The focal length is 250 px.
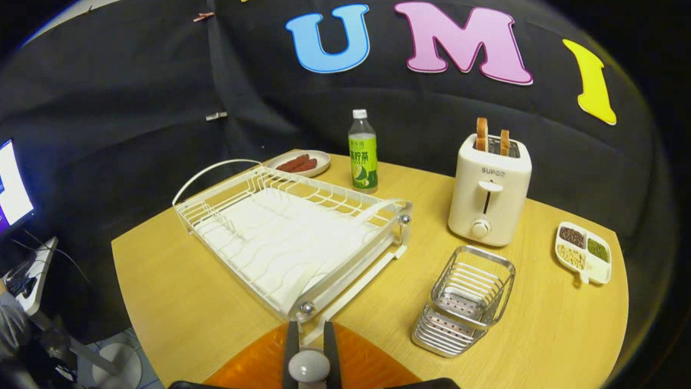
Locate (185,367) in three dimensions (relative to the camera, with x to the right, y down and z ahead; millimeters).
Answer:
(-183, 228, 177)

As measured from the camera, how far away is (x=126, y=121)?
24.97 inches

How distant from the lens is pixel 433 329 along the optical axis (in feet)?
0.656

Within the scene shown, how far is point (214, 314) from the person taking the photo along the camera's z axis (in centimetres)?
26.9

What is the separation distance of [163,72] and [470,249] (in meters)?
1.156

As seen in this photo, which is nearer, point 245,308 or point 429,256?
point 245,308

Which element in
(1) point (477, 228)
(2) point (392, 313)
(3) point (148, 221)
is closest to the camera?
(2) point (392, 313)

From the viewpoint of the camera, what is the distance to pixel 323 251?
1.251ft

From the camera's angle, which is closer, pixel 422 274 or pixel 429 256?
pixel 422 274

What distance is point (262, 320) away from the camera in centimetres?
26.5

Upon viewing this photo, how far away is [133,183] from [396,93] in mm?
1002

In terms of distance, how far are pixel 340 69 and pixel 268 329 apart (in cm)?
78.4

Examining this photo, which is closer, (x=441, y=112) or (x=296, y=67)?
(x=441, y=112)

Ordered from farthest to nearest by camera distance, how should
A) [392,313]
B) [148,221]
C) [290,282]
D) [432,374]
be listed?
[148,221] → [290,282] → [392,313] → [432,374]

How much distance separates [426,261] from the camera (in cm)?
35.5

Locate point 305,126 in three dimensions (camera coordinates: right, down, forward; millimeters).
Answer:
(-140, -292, 884)

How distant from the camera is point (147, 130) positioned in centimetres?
71.7

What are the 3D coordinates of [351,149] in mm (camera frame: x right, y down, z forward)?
(13, -109, 517)

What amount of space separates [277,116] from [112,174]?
70.7cm

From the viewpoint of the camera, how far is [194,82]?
816mm

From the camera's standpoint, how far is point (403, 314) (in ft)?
0.879

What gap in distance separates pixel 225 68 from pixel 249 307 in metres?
1.085

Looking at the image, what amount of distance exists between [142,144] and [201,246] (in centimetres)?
66.9
